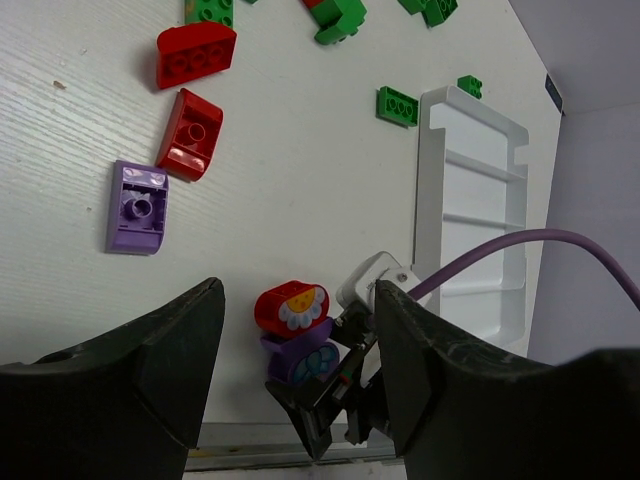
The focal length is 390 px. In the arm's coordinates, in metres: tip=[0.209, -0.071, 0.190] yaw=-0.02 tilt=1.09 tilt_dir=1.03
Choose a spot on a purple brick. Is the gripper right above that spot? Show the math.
Purple brick: at (136, 207)
Going straight down, the gripper lands at: (133, 264)
Gap right in the image ≈ -0.003 m
Gap up in the image ≈ 0.040 m
Image right, in the arm's axes = (cos(yaw), sin(yaw)) = (cos(-0.02), sin(-0.02)) = (1.000, -0.020)
Image up, in the arm's axes = (-sin(yaw), cos(yaw)) = (0.020, 1.000)
Move = gap right · image right + gap up · image up = -0.003 · (1.000, -0.020) + 0.040 · (0.020, 1.000) = (-0.002, 0.040) m
Target = tip + move = (0.209, -0.071) + (-0.002, 0.040) = (0.207, -0.031) m
Distance to move = √((-0.002)² + 0.040²) = 0.040 m
Lined up (within 0.02 m)? 0.040 ≥ 0.02, so no
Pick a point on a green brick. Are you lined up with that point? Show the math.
Green brick: at (397, 105)
Going straight down, the gripper lands at: (133, 264)
Gap right in the image ≈ 0.286 m
Gap up in the image ≈ 0.175 m
Image right, in the arm's axes = (cos(yaw), sin(yaw)) = (cos(-0.02), sin(-0.02)) = (1.000, -0.020)
Image up, in the arm's axes = (-sin(yaw), cos(yaw)) = (0.020, 1.000)
Move = gap right · image right + gap up · image up = 0.286 · (1.000, -0.020) + 0.175 · (0.020, 1.000) = (0.289, 0.169) m
Target = tip + move = (0.209, -0.071) + (0.289, 0.169) = (0.498, 0.098) m
Distance to move = √(0.289² + 0.169²) = 0.335 m
Lined up (within 0.02 m)? 0.335 ≥ 0.02, so no
